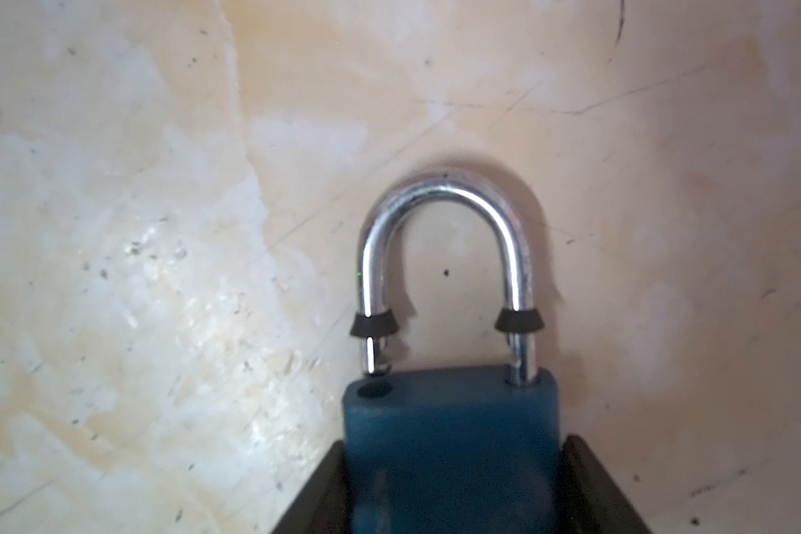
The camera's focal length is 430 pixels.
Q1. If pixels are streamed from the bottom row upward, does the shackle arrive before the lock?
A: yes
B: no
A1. B

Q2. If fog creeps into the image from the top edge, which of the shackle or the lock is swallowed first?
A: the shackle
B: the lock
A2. A

